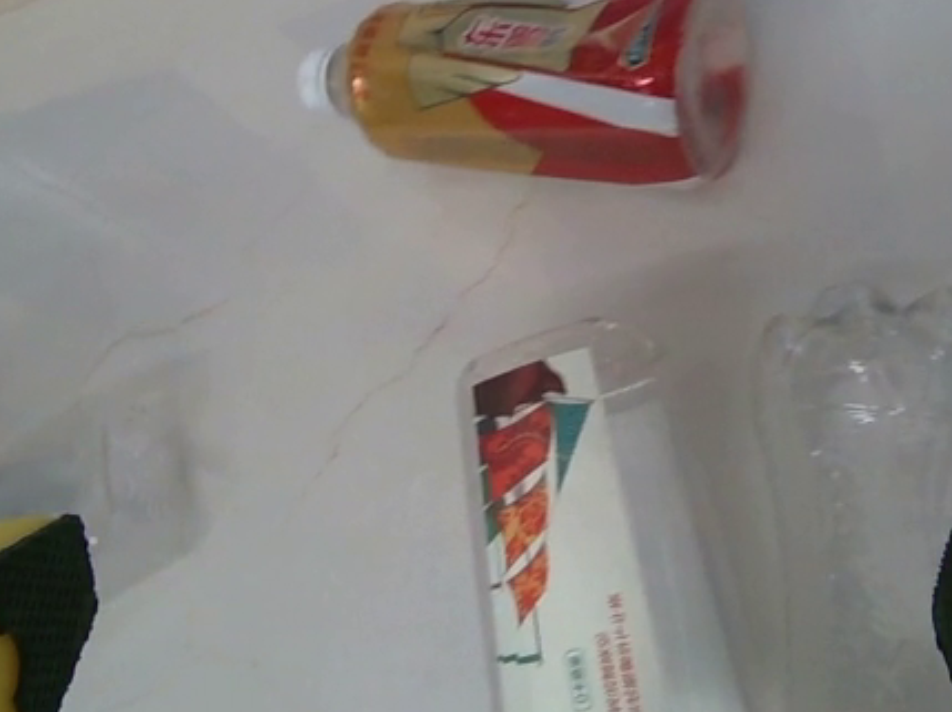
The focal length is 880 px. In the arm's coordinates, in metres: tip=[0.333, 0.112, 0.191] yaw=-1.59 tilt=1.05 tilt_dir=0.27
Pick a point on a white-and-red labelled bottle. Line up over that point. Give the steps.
White-and-red labelled bottle: pixel (573, 586)
Going straight down, the gripper lands at: (807, 672)
Gap right in the image ≈ -0.039 m
Gap up in the image ≈ 0.015 m
Image right, in the arm's axes = (cos(yaw), sin(yaw)) = (cos(-1.59), sin(-1.59)) = (-0.019, -1.000)
Image up, in the arm's axes = (-sin(yaw), cos(yaw)) = (1.000, -0.019)
Move = gap right × image right + gap up × image up = -0.039 × (-0.019, -1.000) + 0.015 × (1.000, -0.019) = (0.016, 0.039) m
New position = tip + move = (0.333, 0.112) + (0.016, 0.039) = (0.349, 0.151) m
Length of the move = √(0.016² + 0.039²) = 0.042 m
Already lined up (within 0.02 m)? 0.042 ≥ 0.02, so no
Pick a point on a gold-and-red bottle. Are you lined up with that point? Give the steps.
Gold-and-red bottle: pixel (540, 74)
Going straight down, the gripper lands at: (807, 672)
Gap right in the image ≈ -0.046 m
Gap up in the image ≈ 0.174 m
Image right, in the arm's axes = (cos(yaw), sin(yaw)) = (cos(-1.59), sin(-1.59)) = (-0.019, -1.000)
Image up, in the arm's axes = (-sin(yaw), cos(yaw)) = (1.000, -0.019)
Move = gap right × image right + gap up × image up = -0.046 × (-0.019, -1.000) + 0.174 × (1.000, -0.019) = (0.175, 0.043) m
New position = tip + move = (0.333, 0.112) + (0.175, 0.043) = (0.508, 0.155) m
Length of the move = √(0.175² + 0.043²) = 0.180 m
Lined up (within 0.02 m)? 0.180 ≥ 0.02, so no
